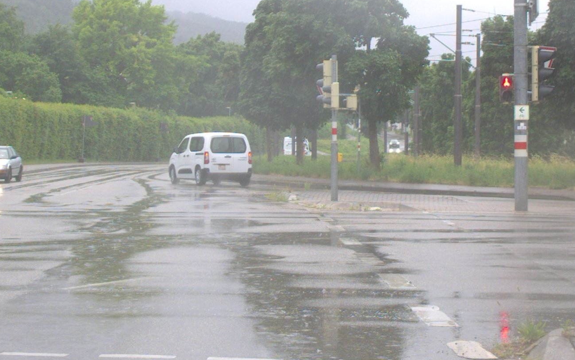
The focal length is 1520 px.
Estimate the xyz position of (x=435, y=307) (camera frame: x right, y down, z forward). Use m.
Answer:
(1.30, 1.12, 13.47)

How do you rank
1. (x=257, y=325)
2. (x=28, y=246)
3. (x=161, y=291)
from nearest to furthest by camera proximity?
(x=257, y=325), (x=161, y=291), (x=28, y=246)

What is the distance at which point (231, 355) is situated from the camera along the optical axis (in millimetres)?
10401

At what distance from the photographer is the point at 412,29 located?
55.4 m

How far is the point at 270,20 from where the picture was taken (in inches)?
2527

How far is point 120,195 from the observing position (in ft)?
125

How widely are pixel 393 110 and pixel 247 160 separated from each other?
21.5 feet

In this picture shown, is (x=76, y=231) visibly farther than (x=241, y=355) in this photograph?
Yes

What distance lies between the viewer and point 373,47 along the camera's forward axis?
52.8 meters

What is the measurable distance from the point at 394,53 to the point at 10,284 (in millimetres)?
37999

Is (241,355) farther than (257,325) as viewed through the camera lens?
No

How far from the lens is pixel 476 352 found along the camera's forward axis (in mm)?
10634

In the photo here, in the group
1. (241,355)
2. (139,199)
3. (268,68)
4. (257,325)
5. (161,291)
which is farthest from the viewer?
(268,68)

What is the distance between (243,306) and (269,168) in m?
48.9

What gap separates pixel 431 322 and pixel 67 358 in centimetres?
340

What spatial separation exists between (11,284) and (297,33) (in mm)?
37986

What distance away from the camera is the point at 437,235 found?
22871 mm

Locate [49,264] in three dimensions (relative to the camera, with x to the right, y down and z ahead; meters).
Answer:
(-2.74, 0.97, 17.43)

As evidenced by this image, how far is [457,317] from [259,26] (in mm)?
52639

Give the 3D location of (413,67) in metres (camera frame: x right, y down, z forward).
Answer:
(4.37, -3.88, 52.85)

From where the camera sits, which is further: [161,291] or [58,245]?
[58,245]

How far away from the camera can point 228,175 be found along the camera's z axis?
50025 millimetres

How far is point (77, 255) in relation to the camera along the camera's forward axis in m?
18.9
